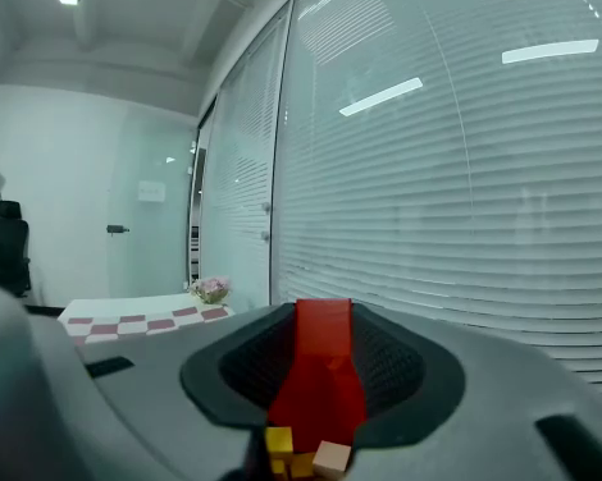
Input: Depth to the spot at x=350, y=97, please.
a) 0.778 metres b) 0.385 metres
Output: b)
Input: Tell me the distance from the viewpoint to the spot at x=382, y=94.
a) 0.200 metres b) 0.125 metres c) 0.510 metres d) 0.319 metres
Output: d)
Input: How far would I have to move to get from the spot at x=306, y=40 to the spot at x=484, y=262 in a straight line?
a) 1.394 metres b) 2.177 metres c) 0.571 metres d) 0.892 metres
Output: d)
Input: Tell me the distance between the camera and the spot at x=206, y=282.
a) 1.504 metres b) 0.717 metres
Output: b)
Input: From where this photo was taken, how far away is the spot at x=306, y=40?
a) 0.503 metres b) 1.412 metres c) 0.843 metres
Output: a)
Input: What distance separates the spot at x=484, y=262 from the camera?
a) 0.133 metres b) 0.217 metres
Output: b)
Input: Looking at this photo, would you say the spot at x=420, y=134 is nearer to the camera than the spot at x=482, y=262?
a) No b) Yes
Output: a)
